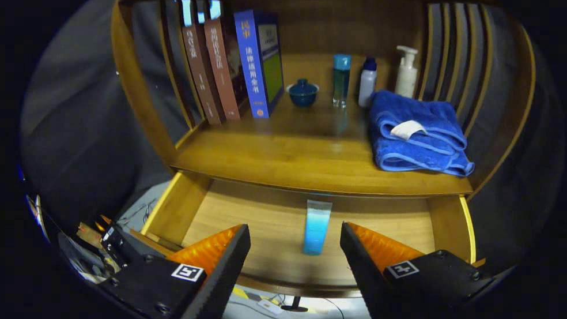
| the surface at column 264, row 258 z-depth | 0.288 meters |
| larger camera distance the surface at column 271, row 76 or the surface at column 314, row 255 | the surface at column 271, row 76 |
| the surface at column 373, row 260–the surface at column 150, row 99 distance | 0.356 meters |
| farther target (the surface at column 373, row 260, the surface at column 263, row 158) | the surface at column 263, row 158 |
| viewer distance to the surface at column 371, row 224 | 0.304 meters |
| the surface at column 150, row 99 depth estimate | 0.239 meters |
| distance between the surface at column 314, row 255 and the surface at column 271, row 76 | 0.418 meters |
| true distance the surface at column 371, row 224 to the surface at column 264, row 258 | 0.204 meters |
